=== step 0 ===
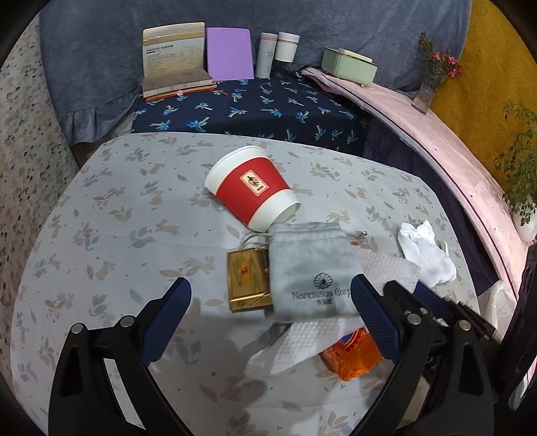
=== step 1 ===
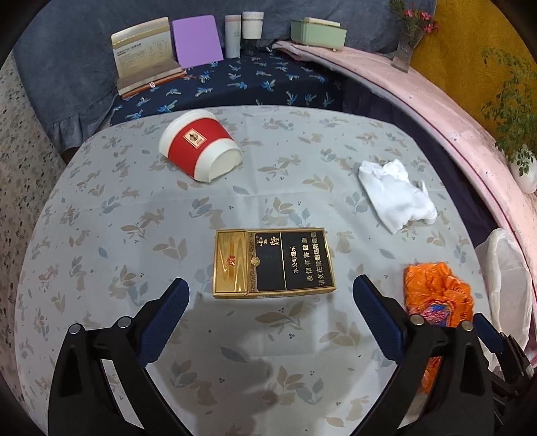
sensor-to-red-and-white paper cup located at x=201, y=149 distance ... 19.4 centimeters
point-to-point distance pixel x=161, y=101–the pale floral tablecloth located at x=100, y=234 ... 37.9 centimeters
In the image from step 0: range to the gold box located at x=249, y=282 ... 14.2 centimeters
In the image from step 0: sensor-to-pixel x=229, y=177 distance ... 20.3 centimeters
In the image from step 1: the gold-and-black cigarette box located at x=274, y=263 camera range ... 15.7 centimeters
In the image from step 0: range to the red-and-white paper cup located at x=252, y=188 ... 19.7 centimeters
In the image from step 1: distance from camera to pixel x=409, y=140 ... 30.3 centimeters
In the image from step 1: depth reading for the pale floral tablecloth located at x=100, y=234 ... 17.1 centimeters
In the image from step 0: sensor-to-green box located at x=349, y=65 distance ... 55.6 centimeters
